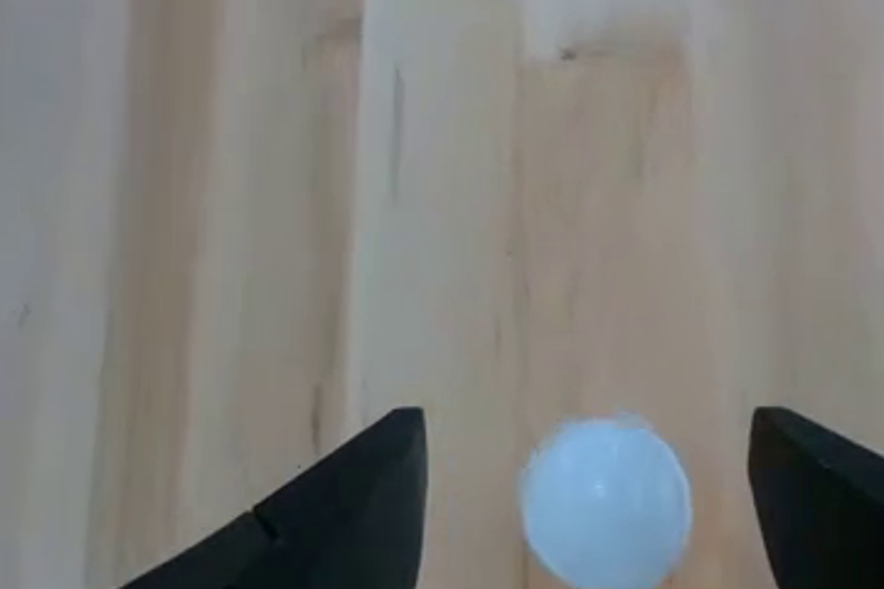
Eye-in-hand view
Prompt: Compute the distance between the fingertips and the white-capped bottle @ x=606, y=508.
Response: 0.016 m

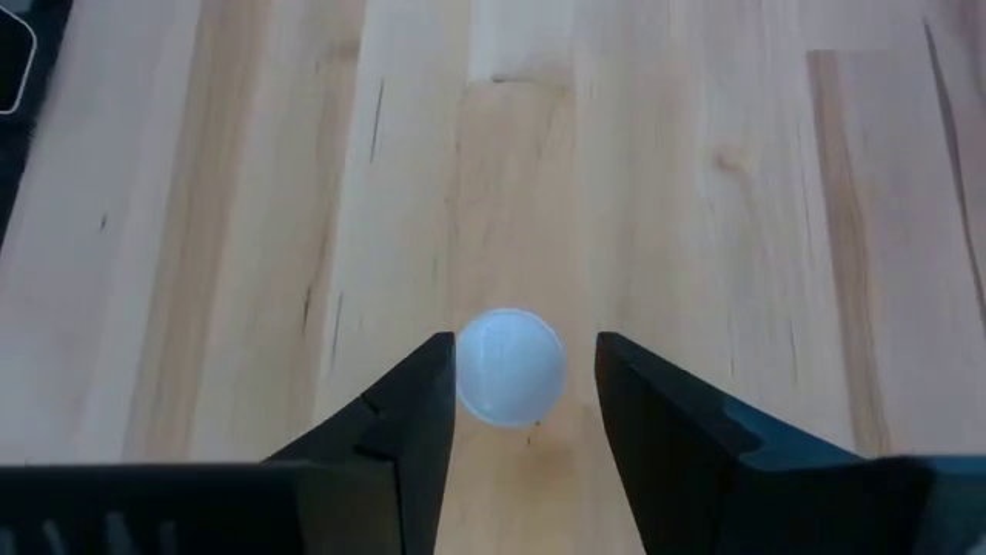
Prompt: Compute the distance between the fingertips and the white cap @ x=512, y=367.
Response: 0.007 m

